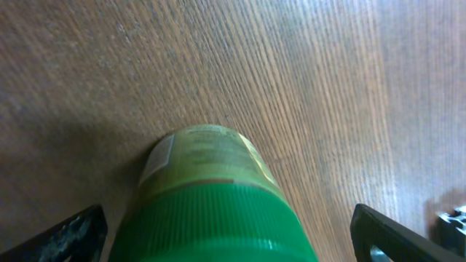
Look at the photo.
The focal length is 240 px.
sideways + vertical offset from gripper axis to the green can
Report lengths in cm.
Answer:
0 cm to the left and 3 cm up
How far from the camera would you say the green can is? Report lengths in cm.
Answer:
6 cm
